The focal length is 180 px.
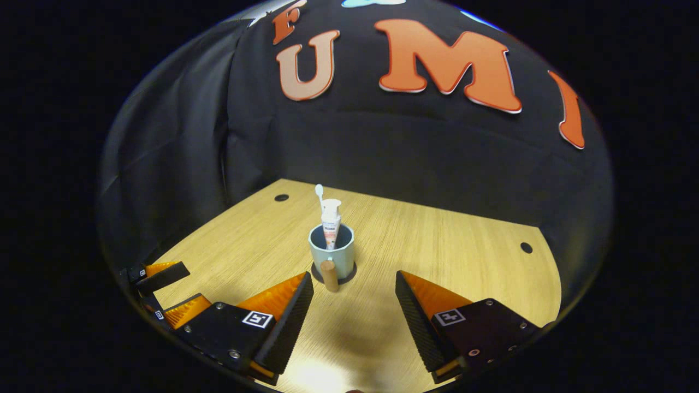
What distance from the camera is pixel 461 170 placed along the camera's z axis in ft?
1.208

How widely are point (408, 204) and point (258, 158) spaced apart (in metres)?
0.649

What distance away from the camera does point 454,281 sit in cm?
25.8

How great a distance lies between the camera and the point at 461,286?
0.243 m

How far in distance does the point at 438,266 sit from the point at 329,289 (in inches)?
8.58

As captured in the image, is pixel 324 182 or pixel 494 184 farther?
pixel 324 182

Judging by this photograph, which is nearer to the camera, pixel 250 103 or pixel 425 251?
pixel 425 251

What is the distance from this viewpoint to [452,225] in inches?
16.12

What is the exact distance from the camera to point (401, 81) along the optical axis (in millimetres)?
294

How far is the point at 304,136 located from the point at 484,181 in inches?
21.58

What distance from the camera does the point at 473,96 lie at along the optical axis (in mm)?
238

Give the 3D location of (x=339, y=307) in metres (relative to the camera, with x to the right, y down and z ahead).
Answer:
(-0.018, 0.193, 0.230)

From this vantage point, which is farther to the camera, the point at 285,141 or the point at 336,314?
the point at 285,141

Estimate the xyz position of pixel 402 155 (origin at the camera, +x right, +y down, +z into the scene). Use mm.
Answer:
(134, -132, 421)

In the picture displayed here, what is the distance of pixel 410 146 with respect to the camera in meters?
0.395

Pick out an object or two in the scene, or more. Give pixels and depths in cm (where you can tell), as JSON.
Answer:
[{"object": "toothbrush", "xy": [320, 194]}, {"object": "dark coaster", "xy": [347, 278], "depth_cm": 27.8}]

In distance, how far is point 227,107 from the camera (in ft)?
1.637

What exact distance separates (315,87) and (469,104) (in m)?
0.401
